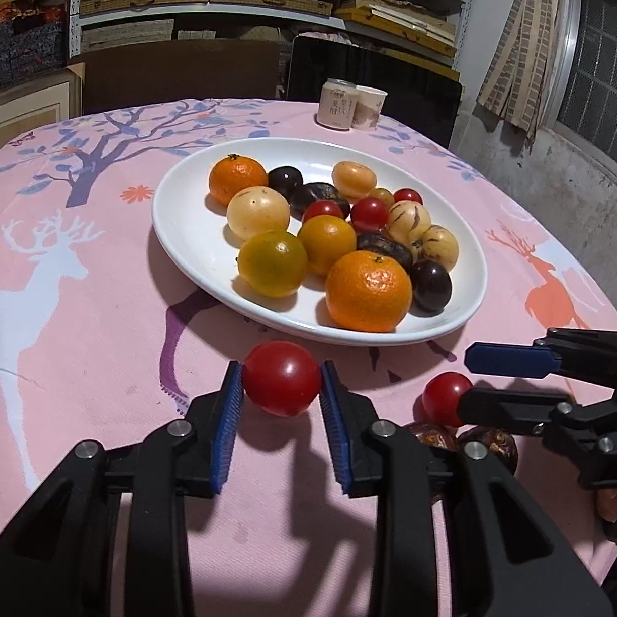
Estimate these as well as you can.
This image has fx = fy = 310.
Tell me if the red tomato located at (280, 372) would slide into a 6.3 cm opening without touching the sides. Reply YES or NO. YES
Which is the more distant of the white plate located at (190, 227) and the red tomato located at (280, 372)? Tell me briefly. The white plate, I'd say.
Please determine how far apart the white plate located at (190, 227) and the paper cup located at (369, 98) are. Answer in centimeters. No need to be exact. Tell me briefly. My estimate is 47 cm.
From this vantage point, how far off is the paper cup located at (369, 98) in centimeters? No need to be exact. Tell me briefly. Depth: 47 cm.
